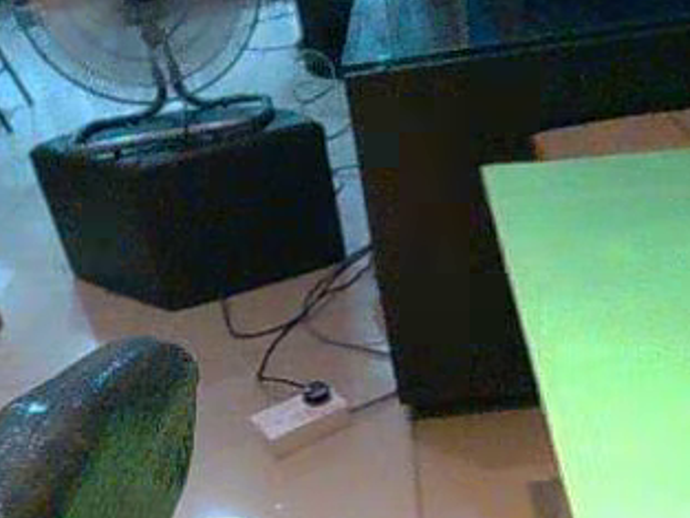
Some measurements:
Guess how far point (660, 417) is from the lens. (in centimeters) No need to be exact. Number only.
40

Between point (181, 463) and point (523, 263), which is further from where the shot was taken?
point (523, 263)

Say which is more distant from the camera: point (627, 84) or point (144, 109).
point (144, 109)

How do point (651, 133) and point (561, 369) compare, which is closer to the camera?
point (561, 369)

